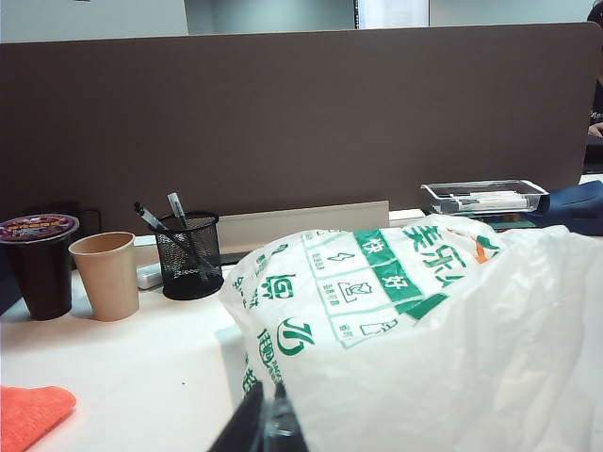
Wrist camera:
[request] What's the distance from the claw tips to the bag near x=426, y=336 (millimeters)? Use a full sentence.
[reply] Right now, the bag is 140 mm from the gripper tips.
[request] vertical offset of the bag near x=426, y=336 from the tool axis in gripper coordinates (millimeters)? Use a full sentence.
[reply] The up/down move of the end effector in its own frame that lines it up with the bag near x=426, y=336 is 74 mm down.
